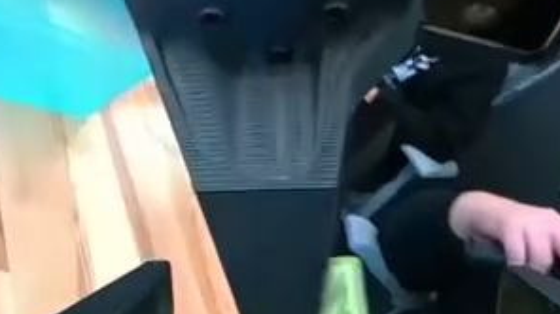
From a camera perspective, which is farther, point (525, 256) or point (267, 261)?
point (525, 256)

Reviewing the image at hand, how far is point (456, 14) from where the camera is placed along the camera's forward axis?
0.183 metres

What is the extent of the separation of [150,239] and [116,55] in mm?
117

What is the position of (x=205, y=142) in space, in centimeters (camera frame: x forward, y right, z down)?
(12.7, -1.5, -0.3)

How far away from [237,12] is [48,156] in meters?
0.281

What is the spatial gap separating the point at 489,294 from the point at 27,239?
0.592 meters

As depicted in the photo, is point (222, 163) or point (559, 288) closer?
point (559, 288)

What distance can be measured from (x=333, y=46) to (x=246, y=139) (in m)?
0.026

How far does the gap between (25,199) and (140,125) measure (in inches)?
5.98

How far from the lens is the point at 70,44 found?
339mm

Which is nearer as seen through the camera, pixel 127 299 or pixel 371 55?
pixel 127 299

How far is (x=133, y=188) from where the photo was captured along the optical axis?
1.360ft

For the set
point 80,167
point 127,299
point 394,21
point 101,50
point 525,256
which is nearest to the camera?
point 127,299

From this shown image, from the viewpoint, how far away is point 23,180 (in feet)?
1.113

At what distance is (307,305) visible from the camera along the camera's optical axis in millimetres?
125

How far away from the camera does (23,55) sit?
33.4 centimetres

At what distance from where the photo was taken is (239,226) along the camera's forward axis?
12.5cm

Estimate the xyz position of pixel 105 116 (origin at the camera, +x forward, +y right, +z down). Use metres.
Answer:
(0.444, -0.126, -0.029)

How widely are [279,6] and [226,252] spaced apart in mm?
50

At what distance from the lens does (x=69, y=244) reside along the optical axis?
33.4 centimetres

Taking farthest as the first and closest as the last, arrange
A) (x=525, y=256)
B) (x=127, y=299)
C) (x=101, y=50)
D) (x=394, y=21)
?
(x=525, y=256)
(x=101, y=50)
(x=394, y=21)
(x=127, y=299)

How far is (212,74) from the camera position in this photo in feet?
0.423

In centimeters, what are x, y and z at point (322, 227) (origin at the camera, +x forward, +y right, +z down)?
(12.5, 0.9, 1.5)
